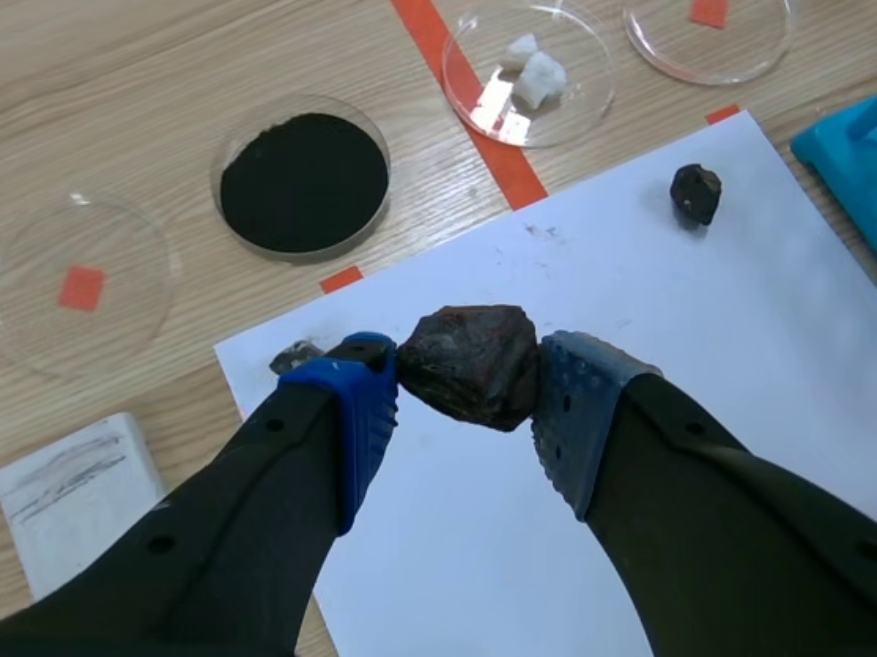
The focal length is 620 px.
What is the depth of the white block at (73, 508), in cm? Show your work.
True size ≈ 6.5 cm
Edge pixels: (11, 538), (154, 469)
Size in the image = √((154 - 11)² + (538 - 469)²) = 159 px
Depth = focal length × true size / size in the image = 620 × 6.5 / 159 = 25.3 cm
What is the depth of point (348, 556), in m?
0.261
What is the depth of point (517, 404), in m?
0.133
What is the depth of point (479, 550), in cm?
26.2
